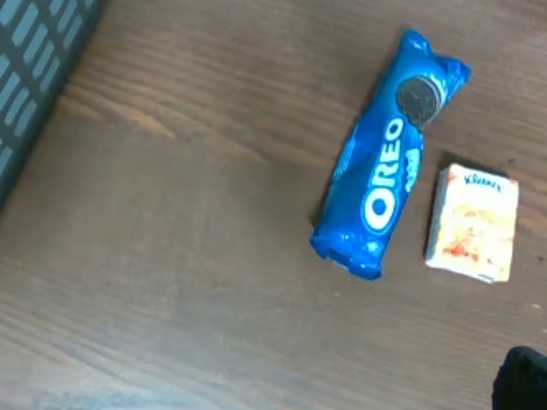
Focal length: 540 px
More than 0.2 metres between the camera and point <326, 114>? Format: JSON

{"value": true}

Estimate the distance between the camera and point <313, 106>. Give it in metres. Format: JSON

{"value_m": 0.432}

Is distance camera to point <438, 78> smaller than 0.76 metres? Format: JSON

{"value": true}

Give the depth of point <412, 45> relative to the camera. Give it in metres. Format: JSON

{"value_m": 0.422}

For this image, is point <255, 336> less than 0.9 metres away from the camera? Format: JSON

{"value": true}

